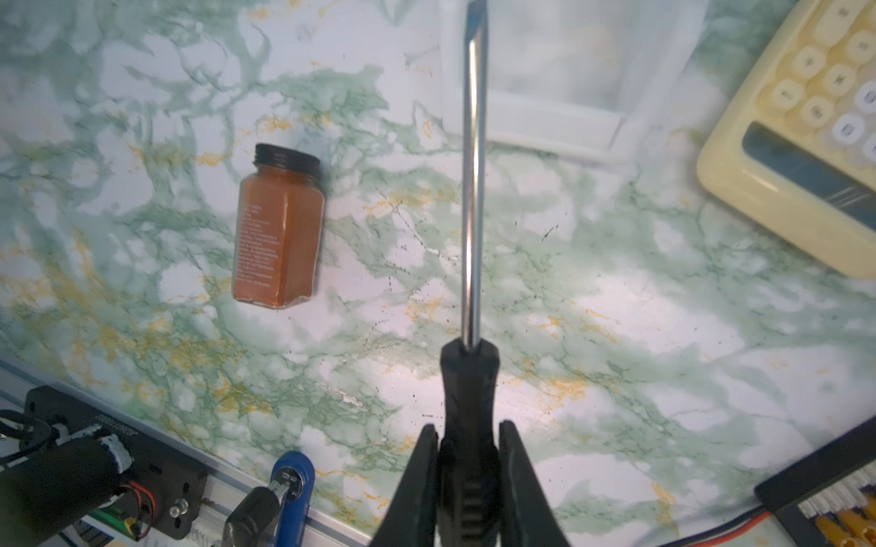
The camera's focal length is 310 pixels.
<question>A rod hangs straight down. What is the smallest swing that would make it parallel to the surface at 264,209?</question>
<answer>88°</answer>
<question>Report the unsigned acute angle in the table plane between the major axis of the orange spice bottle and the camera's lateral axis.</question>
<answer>80°</answer>
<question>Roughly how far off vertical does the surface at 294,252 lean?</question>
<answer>11°</answer>
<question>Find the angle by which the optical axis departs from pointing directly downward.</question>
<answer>13°</answer>
